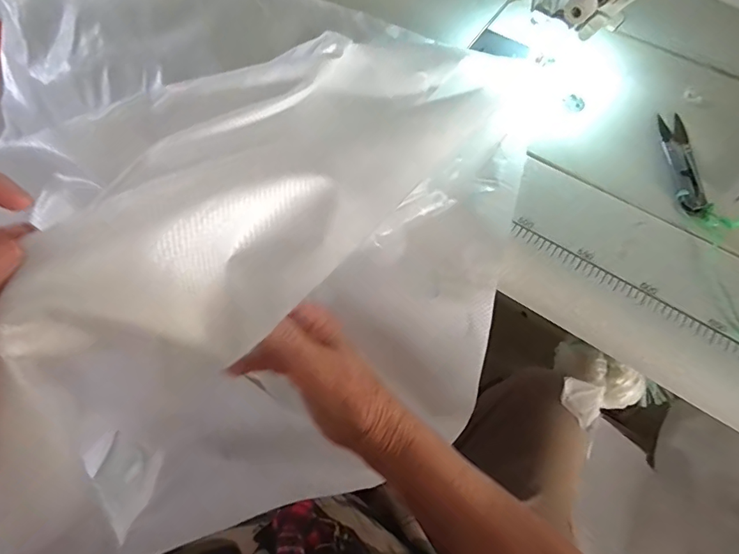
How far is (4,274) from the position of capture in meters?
0.215

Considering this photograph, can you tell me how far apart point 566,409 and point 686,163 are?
265 mm

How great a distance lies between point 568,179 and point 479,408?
28.1 centimetres

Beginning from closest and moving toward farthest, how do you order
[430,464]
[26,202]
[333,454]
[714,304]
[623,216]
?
[26,202]
[430,464]
[714,304]
[623,216]
[333,454]

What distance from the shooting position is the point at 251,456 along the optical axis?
441 millimetres

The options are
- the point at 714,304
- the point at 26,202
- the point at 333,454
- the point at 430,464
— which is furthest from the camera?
the point at 333,454

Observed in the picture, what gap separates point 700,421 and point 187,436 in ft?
2.441

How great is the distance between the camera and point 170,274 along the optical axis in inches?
9.29

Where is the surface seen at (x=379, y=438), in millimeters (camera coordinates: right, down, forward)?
(6, 98, 283)

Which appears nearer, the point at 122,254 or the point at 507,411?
the point at 122,254

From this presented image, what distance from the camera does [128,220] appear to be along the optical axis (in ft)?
0.761

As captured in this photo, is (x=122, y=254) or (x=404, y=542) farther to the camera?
(x=404, y=542)

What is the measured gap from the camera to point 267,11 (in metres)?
0.435

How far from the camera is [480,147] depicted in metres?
0.371

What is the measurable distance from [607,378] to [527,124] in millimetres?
278

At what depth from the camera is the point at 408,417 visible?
0.961 ft

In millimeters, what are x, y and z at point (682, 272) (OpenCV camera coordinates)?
(226, -3, 338)

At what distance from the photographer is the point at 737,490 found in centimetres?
66.5

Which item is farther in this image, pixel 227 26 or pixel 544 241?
pixel 227 26

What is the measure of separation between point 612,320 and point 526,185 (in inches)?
4.79

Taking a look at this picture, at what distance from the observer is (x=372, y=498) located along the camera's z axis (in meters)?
0.425

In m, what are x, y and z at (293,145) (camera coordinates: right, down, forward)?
(-0.048, -0.083, 0.294)

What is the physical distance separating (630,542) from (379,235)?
55.5cm
